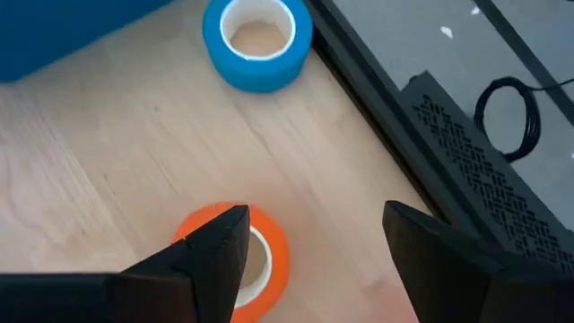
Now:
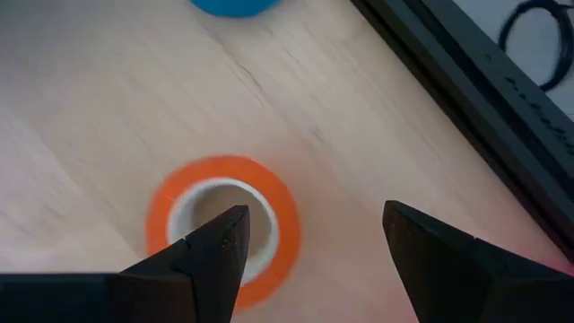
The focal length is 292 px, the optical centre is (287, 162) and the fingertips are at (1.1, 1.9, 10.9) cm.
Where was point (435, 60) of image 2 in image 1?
[403, 145]
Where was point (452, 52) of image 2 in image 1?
[415, 141]
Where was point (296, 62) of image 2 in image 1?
[297, 131]
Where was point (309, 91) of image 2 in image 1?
[305, 154]
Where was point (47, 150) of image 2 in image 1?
[88, 179]
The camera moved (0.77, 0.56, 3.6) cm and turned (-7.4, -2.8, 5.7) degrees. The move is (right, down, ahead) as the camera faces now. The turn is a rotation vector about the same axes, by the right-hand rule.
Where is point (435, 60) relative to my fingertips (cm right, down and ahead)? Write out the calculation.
In image 1: (403, 145)
Lens distortion: small
Corrected for the turn = (403, 145) rotated by (7.4, 2.8, -5.7) degrees = (418, 93)
Shift in y = 93 - 60 = 33 px
Pixels from centre = 93 - 162 = -69 px
Depth = (focal length * move down - pixels from centre * move ahead) / shift = (292 * 0.56 - (-69) * 3.6) / 33 = (163.52 - (-248.4)) / 33 = 411.92 / 33 = 12.5 cm
Right of the camera = (x - centre x) * depth / focal length = (435 - 287) * 12.5 / 292 = 6.3 cm
Down from the camera = (y - centre y) * depth / focal length = (60 - 162) * 12.5 / 292 = -4.4 cm
From the fingertips = (right, down, depth) - fingertips = (6.3, -4.4, 12.5) - (1.1, 1.9, 10.9) = (5.2, -6.3, 1.6) cm
Between the fingers? no
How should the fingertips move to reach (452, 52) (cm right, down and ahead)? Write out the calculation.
In image 1: (415, 141)
Lens distortion: small
Corrected for the turn = (415, 141) rotated by (7.4, 2.8, -5.7) degrees = (431, 88)
Shift in y = 88 - 52 = 36 px
Pixels from centre = 88 - 162 = -74 px
Depth = (focal length * move down - pixels from centre * move ahead) / shift = (292 * 0.56 - (-74) * 3.6) / 36 = (163.52 - (-266.4)) / 36 = 429.92 / 36 = 11.9 cm
Right of the camera = (x - centre x) * depth / focal length = (452 - 287) * 11.9 / 292 = 6.7 cm
Down from the camera = (y - centre y) * depth / focal length = (52 - 162) * 11.9 / 292 = -4.5 cm
From the fingertips = (right, down, depth) - fingertips = (6.7, -4.5, 11.9) - (1.1, 1.9, 10.9) = (5.6, -6.4, 1.0) cm
Between the fingers? no
